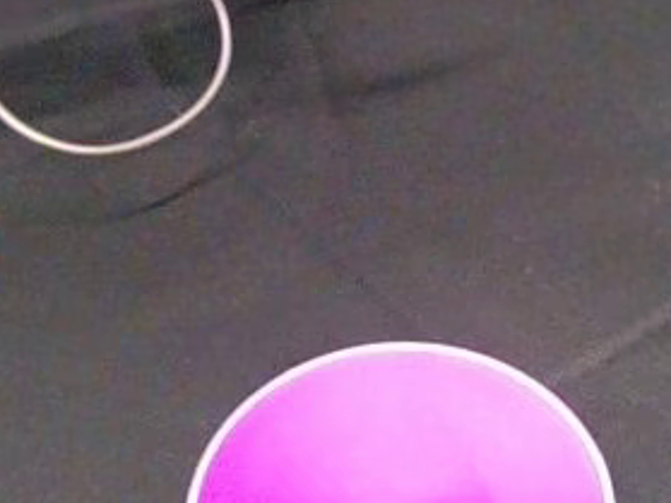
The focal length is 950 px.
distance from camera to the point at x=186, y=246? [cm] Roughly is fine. 32 cm.
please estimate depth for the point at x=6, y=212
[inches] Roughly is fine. 13 in.
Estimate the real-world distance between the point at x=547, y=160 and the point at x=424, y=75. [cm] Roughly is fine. 7 cm.
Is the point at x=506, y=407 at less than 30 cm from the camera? Yes.
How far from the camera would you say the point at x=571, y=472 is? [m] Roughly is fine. 0.16 m.
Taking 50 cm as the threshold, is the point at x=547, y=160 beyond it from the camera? No.
